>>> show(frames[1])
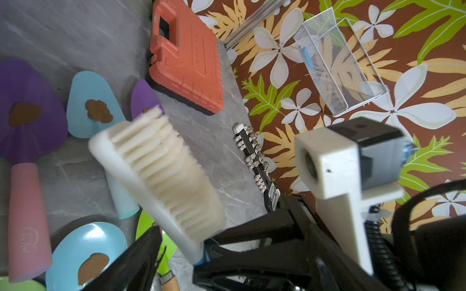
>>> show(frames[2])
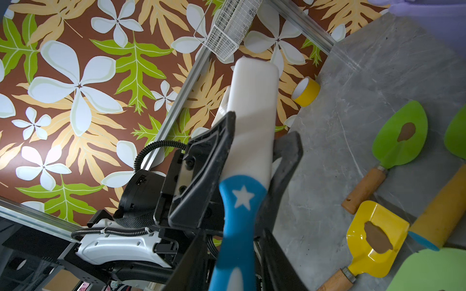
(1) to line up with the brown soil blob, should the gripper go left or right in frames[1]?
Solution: left
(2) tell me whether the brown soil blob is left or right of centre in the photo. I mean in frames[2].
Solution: right
